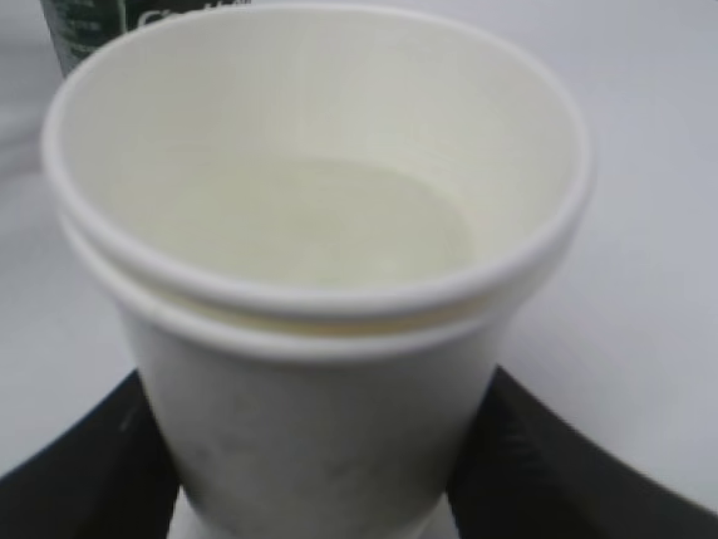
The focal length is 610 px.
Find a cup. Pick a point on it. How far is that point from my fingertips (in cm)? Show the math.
Where the fingertips would meet: at (313, 381), depth ≈ 12.1 cm
Cup: at (314, 403), depth ≈ 7.2 cm
Ahead = object depth − fingertip depth = 7.2 − 12.1 = -4.9 cm
Right of the fingertips ≈ 0.1 cm
Down from the fingertips ≈ -0.8 cm
Straight-line distance = √(ahead² + right² + down²) = √((-4.9)² + 0.1² + (-0.8)²) = 5.0 cm
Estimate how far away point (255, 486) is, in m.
0.09
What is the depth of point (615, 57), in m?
0.34
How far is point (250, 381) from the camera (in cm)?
7.1
